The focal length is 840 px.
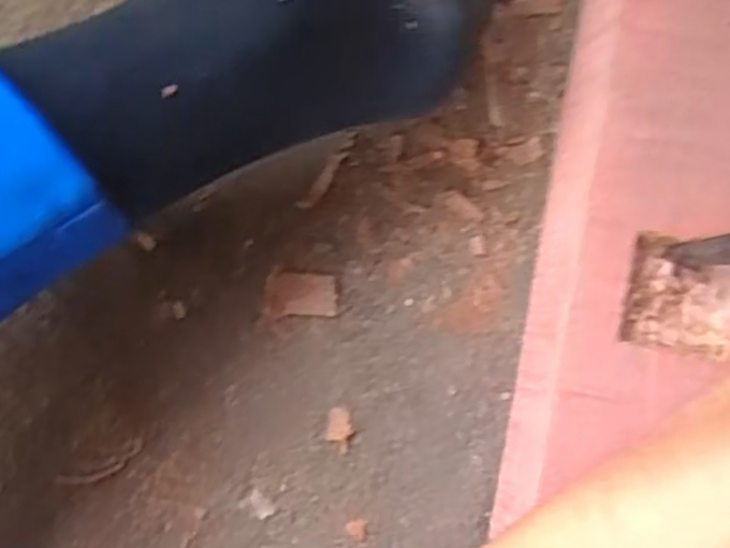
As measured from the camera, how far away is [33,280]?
298 mm

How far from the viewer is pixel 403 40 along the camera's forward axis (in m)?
0.341

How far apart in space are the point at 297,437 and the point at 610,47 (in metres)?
0.233

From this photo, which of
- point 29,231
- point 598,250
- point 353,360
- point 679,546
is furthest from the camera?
point 353,360

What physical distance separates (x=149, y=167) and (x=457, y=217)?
0.173 m

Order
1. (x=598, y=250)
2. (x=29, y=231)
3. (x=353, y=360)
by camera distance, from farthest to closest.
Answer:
(x=353, y=360) → (x=598, y=250) → (x=29, y=231)

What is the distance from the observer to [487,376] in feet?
1.366

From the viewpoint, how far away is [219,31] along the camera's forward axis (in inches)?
11.82

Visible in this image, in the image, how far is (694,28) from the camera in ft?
1.254

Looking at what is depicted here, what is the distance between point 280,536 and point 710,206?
25.0cm

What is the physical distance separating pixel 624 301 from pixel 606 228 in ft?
0.110

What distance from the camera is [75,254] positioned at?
300mm

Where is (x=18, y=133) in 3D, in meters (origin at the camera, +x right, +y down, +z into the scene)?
(-0.113, -0.046, 0.276)

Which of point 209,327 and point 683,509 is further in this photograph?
point 209,327

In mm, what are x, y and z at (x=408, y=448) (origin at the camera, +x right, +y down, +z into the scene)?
(21, 85, 409)

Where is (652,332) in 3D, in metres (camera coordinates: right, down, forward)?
(0.131, 0.027, 0.381)

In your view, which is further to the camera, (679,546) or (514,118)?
(514,118)

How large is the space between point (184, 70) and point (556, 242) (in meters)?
0.192

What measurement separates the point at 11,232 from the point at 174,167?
63mm

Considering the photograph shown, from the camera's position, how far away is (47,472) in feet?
1.262

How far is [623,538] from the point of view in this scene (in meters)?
0.180

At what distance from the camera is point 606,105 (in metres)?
0.378

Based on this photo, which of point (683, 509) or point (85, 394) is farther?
point (85, 394)
